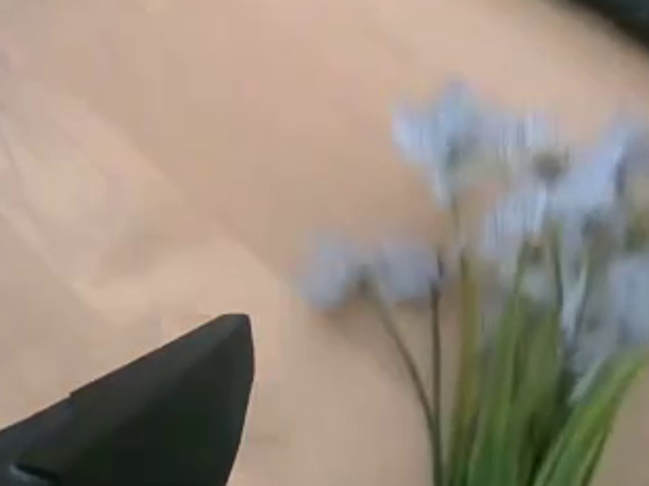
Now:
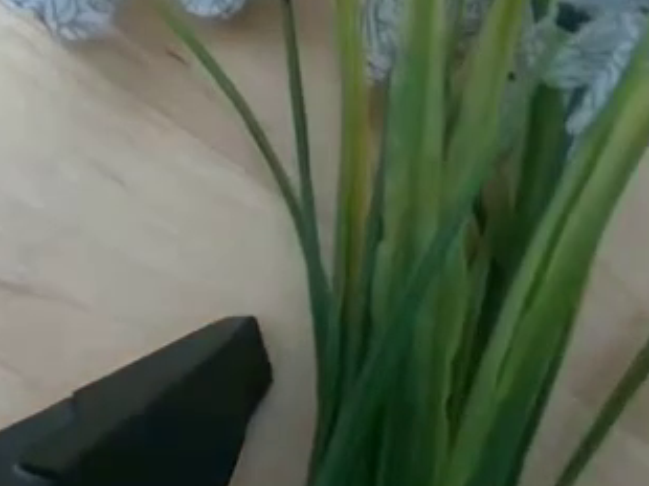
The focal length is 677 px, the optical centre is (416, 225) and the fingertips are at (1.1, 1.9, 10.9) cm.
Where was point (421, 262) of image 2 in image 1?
[494, 455]
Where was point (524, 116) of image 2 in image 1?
[556, 382]
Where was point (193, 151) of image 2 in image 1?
[373, 370]
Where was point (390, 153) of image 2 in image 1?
[484, 392]
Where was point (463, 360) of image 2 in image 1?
out of view
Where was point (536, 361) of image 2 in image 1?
out of view
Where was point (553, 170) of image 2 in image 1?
[567, 414]
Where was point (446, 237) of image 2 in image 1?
[508, 443]
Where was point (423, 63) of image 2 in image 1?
[507, 340]
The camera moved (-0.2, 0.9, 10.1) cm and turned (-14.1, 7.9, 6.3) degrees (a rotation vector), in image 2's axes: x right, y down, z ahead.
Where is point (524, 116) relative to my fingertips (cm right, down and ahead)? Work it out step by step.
In image 1: (556, 382)
Lens distortion: small
Without the rotation = (556, 382) rotated by (14.1, -7.9, -6.3) degrees = (465, 201)
Shift in y = 201 - 116 = 85 px
Pixels from centre = 201 - 225 = -24 px
Depth = (focal length × move down - pixels from centre × move ahead) / shift = (677 × 0.9 - (-24) × 10.1) / 85 = (609.3 - (-242.4)) / 85 = 851.7 / 85 = 10.0 cm
Right of the camera = (x - centre x) × depth / focal length = (524 - 416) × 10.0 / 677 = 1.6 cm
Down from the camera = (y - centre y) × depth / focal length = (116 - 225) × 10.0 / 677 = -1.6 cm
From the fingertips = (right, down, depth) - fingertips = (1.6, -1.6, 10.0) - (1.1, 1.9, 10.9) = (0.5, -3.5, -0.9) cm
Between the fingers? no
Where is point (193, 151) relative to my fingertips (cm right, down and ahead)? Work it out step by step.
In image 1: (373, 370)
Lens distortion: small
Without the rotation = (373, 370) rotated by (14.1, -7.9, -6.3) degrees = (287, 211)
Shift in x = 287 - 193 = 94 px
Pixels from centre = 287 - 416 = -129 px
Depth = (focal length × move right - pixels from centre × move ahead) / shift = (677 × (-0.2) - (-129) × 10.1) / 94 = (-135.4 - (-1302.9)) / 94 = 1167.5 / 94 = 12.4 cm
Right of the camera = (x - centre x) × depth / focal length = (193 - 416) × 12.4 / 677 = -4.1 cm
Down from the camera = (y - centre y) × depth / focal length = (151 - 225) × 12.4 / 677 = -1.4 cm
From the fingertips = (right, down, depth) - fingertips = (-4.1, -1.4, 12.4) - (1.1, 1.9, 10.9) = (-5.2, -3.3, 1.5) cm
Between the fingers? no
